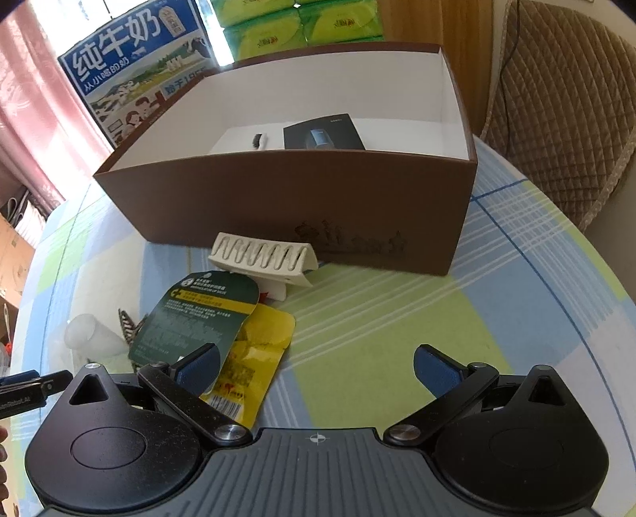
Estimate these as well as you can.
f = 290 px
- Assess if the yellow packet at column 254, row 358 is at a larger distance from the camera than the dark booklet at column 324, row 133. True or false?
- false
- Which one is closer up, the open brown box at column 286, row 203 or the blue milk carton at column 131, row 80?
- the open brown box
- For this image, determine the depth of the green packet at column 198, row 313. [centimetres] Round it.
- 22 centimetres
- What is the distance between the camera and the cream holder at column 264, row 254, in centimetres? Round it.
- 23 centimetres
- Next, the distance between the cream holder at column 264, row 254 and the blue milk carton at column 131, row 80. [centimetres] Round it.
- 39 centimetres
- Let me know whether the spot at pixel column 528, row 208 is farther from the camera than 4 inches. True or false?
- true
